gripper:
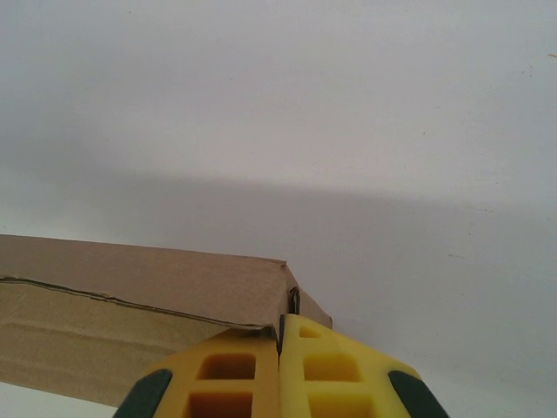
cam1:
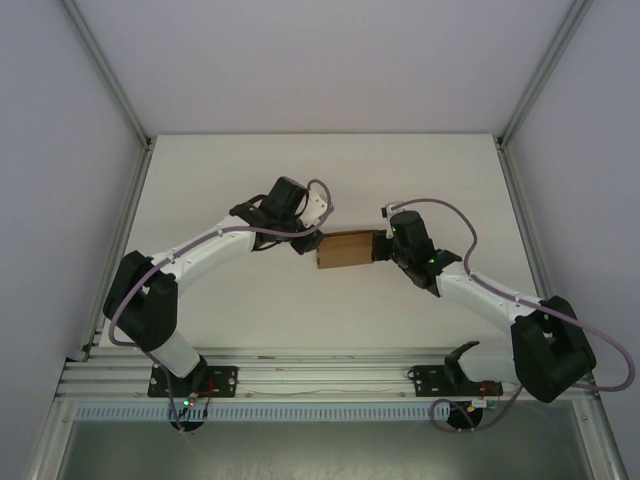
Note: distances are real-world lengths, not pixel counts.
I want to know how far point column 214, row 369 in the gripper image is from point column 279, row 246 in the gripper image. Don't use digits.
fifteen centimetres
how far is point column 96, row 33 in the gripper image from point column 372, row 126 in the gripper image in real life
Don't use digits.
thirty-two centimetres
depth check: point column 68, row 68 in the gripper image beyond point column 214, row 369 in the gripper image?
yes
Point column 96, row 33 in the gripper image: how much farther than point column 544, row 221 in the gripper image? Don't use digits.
eighteen centimetres
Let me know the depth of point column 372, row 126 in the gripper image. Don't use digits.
twenty-four centimetres
